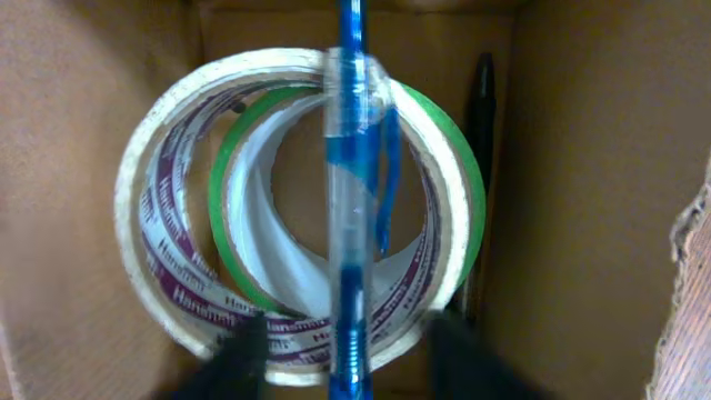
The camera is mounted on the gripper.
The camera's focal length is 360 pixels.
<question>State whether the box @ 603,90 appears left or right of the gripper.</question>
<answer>Right</answer>
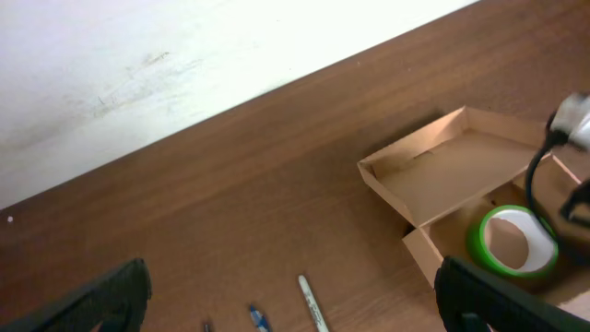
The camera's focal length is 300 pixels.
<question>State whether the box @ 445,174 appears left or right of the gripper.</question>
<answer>Right</answer>
